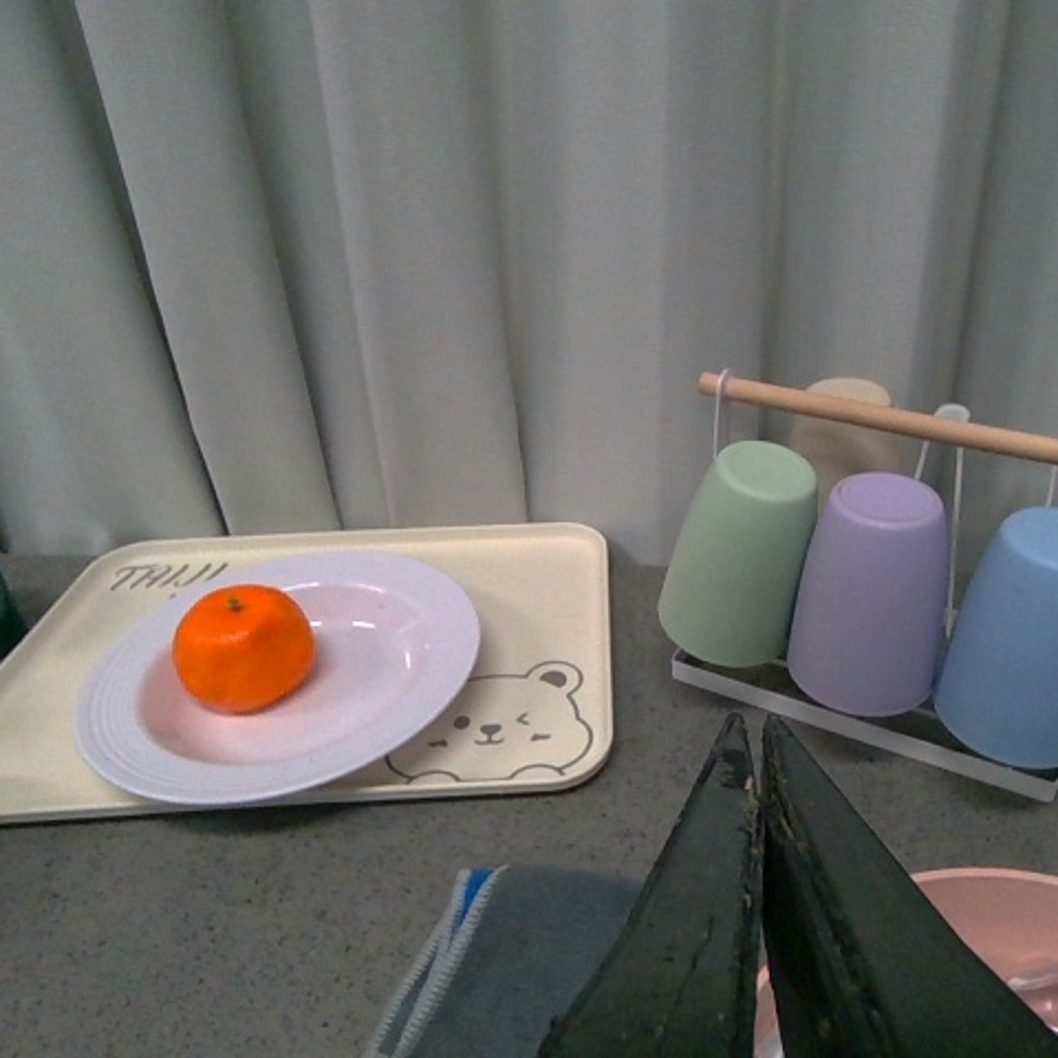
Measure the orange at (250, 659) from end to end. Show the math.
Real size ≈ 7.4 cm
Opposite edges: (207, 594), (278, 700)
Size in pixels = √((278 - 207)² + (700 - 594)²) = 128 px
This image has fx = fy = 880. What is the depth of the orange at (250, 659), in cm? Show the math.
Depth = focal length · real size / size in pixels = 880 · 7.4 / 128 = 50.9 cm
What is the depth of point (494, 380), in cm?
61.1
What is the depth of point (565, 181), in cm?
53.9
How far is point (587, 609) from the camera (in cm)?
61.1
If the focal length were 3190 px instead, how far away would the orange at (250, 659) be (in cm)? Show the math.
Depth = focal length · real size / size in pixels = 3190 · 7.4 / 128 = 184.4 cm
